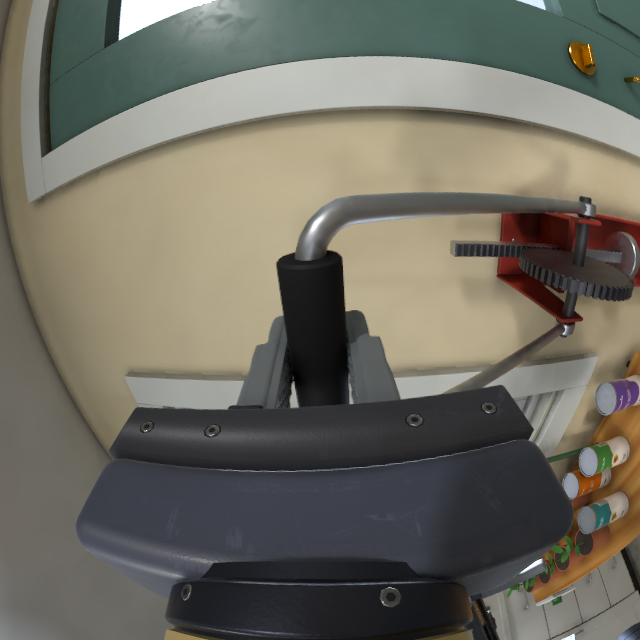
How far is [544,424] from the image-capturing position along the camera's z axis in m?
0.505

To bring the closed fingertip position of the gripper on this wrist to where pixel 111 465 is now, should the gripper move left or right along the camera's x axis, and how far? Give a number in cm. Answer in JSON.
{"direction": "left", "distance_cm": 5.2}

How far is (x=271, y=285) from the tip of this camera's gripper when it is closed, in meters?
0.268

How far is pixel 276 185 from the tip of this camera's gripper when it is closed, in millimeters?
266

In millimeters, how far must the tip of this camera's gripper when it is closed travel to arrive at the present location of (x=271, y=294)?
272

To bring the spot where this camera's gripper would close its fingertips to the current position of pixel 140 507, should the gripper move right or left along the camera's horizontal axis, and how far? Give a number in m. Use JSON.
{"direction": "left", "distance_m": 0.038}

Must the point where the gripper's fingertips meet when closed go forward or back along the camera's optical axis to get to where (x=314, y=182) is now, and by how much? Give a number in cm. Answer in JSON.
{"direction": "forward", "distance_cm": 18.7}

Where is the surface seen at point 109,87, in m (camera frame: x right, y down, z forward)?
(-0.328, -0.362, 0.287)

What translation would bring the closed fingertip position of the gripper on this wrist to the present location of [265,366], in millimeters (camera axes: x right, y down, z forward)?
(-21, 13, -47)

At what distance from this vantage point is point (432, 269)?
389 millimetres

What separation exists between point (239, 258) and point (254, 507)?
1.267ft

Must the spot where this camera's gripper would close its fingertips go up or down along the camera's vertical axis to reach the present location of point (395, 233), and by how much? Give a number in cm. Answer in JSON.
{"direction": "up", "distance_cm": 11.7}

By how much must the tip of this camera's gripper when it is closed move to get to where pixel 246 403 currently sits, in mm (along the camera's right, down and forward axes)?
(-25, 23, -66)

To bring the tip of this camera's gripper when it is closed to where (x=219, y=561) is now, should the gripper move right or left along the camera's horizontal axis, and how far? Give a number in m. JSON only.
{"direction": "left", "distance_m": 0.017}

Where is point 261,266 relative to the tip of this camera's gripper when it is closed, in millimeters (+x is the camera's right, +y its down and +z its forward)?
(-80, -79, 242)

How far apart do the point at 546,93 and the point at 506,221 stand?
20.5 cm

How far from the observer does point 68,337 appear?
0.501 meters

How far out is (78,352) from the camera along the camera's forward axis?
1.692 feet

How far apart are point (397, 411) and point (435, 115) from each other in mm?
379

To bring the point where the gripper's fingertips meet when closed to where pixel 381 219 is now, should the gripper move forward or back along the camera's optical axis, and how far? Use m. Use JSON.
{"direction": "back", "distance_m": 0.047}
